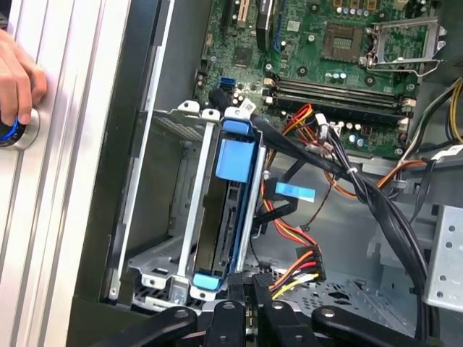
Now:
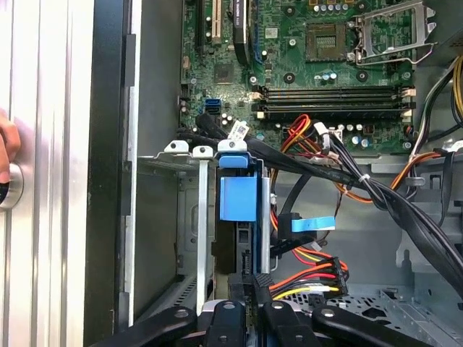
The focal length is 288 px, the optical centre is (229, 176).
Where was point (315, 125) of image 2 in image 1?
[317, 115]
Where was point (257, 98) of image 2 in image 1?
[269, 84]
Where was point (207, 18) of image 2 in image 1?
[236, 2]
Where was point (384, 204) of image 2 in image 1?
[365, 197]
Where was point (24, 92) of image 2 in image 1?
[54, 42]
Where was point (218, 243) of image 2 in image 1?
[210, 197]
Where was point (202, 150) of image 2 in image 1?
[210, 113]
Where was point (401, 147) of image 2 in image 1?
[393, 152]
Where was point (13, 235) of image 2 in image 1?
[22, 174]
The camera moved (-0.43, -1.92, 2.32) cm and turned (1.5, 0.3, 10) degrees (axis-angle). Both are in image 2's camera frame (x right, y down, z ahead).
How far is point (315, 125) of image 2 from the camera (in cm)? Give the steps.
In image 1: (317, 115)
Lens distortion: small
Without the rotation = (317, 115) rotated by (-1.5, -0.3, -10) degrees = (304, 109)
Shift in y = 109 − 125 = -16 px
Pixels from centre = 109 − 176 = -67 px
Depth = (focal length × move down − pixels from centre × move ahead) ÷ shift = (288 × (-1.92) − (-67) × 2.32) ÷ (-16) = (-552.96 − (-155.44)) ÷ (-16) = -397.52 ÷ (-16) = 24.8 cm
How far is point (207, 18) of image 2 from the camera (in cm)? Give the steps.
In image 1: (236, 2)
Lens distortion: small
Without the rotation = (236, 2) rotated by (-1.5, -0.3, -10) degrees = (205, 14)
Shift in y = 14 − 18 = -4 px, too small to triangulate
Estimated depth ≈ 31.1 cm
